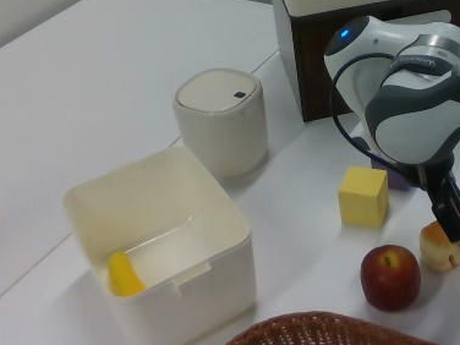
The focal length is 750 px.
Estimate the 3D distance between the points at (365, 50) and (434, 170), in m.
0.195
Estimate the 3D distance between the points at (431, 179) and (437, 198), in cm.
3.0
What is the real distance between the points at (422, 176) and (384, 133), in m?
0.191
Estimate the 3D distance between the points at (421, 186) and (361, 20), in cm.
23.5
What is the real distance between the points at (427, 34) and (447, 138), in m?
0.135
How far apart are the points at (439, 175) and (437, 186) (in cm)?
1.6
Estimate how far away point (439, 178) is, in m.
0.943
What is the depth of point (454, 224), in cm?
93.5
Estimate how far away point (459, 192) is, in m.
1.057
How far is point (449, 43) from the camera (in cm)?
82.1
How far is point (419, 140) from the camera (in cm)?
75.8
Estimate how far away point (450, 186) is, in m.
0.971
